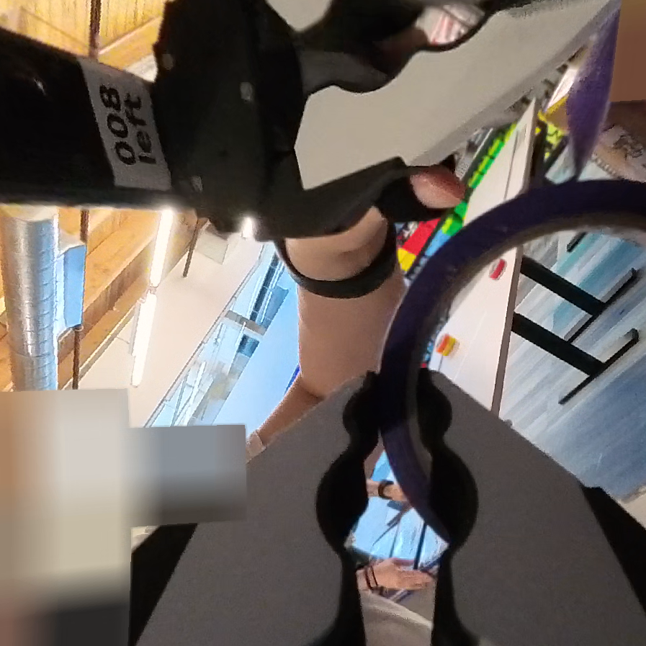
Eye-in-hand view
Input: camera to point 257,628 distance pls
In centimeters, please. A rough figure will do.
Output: Seen from the camera, point 257,628 lies at a depth of 7 centimeters.
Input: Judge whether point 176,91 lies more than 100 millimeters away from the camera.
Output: Yep.
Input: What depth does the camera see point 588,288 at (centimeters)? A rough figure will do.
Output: Relative to the camera, point 588,288 sits at a depth of 339 centimeters.
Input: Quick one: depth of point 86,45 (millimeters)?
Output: From where the picture was taken, point 86,45 is about 4402 millimeters away.
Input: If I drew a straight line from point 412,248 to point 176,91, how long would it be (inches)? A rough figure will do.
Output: Taking depth into account, point 412,248 and point 176,91 are 103 inches apart.
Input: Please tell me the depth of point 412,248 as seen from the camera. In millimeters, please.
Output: Seen from the camera, point 412,248 lies at a depth of 2789 millimeters.
